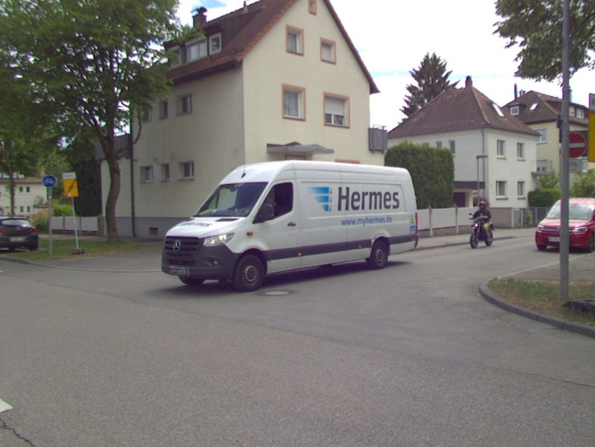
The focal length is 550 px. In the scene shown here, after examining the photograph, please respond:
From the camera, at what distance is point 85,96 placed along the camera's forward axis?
18.2m

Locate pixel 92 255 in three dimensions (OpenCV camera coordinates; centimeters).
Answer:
(-711, 108, 1977)

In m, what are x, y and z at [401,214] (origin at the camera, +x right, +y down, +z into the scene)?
(2.76, -0.23, 14.38)

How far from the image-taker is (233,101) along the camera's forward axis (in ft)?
71.6

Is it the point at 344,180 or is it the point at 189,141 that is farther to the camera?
the point at 189,141

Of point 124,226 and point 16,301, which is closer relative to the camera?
point 16,301

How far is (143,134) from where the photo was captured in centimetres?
2711

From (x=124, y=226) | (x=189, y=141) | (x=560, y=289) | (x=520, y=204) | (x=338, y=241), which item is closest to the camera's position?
(x=560, y=289)

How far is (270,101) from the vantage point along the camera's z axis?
22256mm

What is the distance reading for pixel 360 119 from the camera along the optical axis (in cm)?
2611

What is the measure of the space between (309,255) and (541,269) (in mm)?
5662

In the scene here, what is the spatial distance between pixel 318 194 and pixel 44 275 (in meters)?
7.71

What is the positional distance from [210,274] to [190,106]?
15983mm

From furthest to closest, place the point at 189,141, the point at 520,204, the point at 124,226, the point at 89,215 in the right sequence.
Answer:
1. the point at 520,204
2. the point at 89,215
3. the point at 124,226
4. the point at 189,141

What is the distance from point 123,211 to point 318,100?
1188cm

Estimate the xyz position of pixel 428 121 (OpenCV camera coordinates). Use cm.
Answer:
(977, -741, 3988)

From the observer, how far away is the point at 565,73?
25.0ft

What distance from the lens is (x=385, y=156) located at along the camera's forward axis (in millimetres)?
28410

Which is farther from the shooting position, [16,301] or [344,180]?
[344,180]

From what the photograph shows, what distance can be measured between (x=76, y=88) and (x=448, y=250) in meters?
14.4

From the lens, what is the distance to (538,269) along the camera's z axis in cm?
1284

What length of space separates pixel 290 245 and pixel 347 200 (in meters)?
2.18

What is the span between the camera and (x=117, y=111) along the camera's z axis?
19998mm
